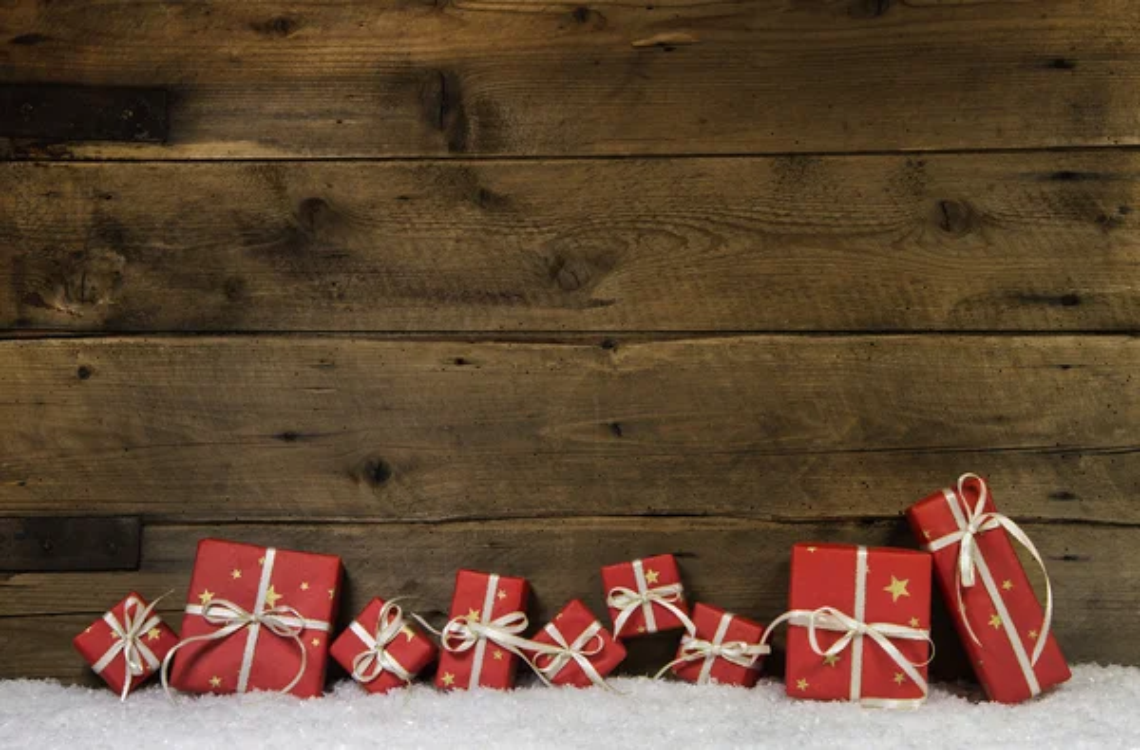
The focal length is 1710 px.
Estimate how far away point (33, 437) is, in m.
1.413
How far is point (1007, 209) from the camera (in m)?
1.389
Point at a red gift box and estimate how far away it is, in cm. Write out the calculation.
Location: (988, 591)
Endpoints: (945, 490), (1032, 695)
Size in pixels = sqrt((1032 - 945)^2 + (695 - 490)^2) = 223 px
True size ≈ 17.0 cm
Depth = focal length * true size / size in pixels = 1710 * 17.0 / 223 = 130.4 cm
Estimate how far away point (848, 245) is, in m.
1.393
